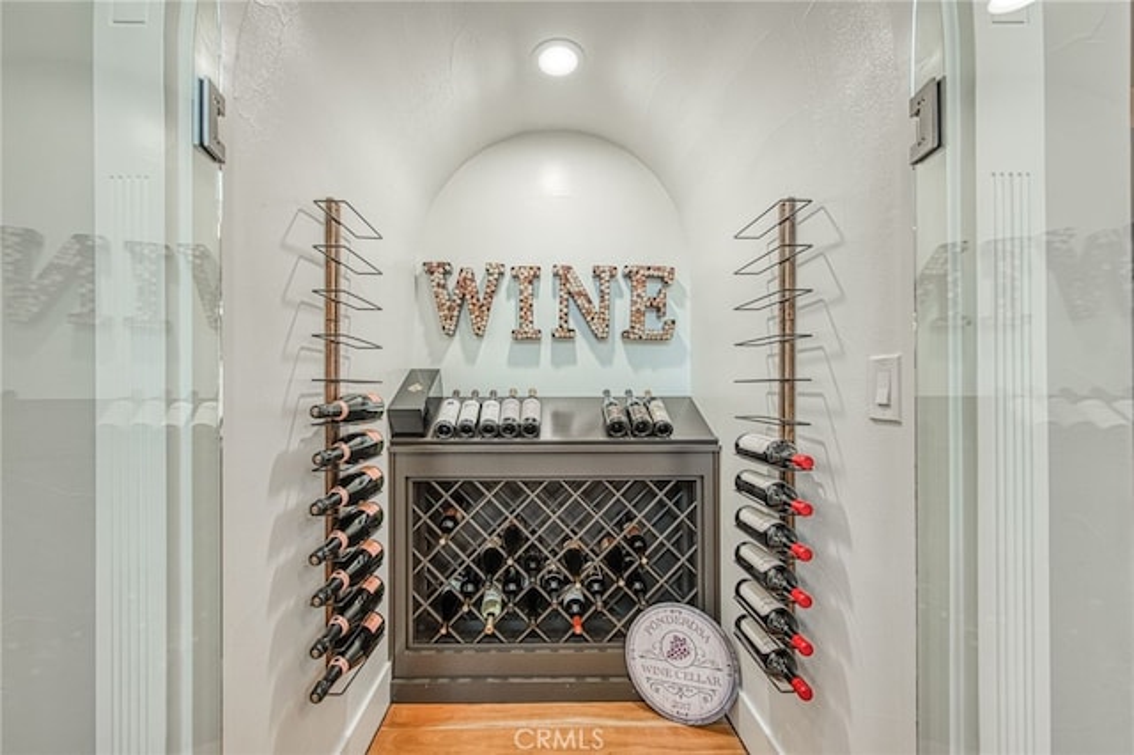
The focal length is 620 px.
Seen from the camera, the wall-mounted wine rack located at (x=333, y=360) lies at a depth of 1.40 m.
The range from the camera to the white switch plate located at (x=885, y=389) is 1.04 m.
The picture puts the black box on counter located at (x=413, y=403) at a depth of 1.86 m.
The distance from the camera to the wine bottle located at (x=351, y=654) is 1.40 m.
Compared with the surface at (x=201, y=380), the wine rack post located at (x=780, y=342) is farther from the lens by 0.53 m.
